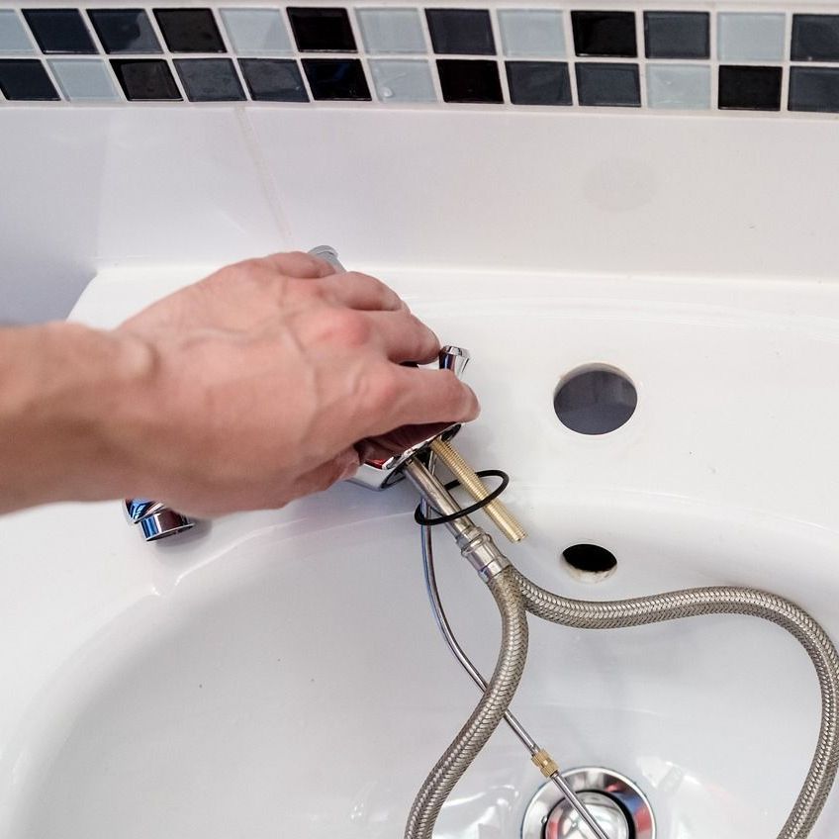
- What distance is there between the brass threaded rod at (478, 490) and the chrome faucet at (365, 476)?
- 45 mm
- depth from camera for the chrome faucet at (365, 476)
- 563 mm
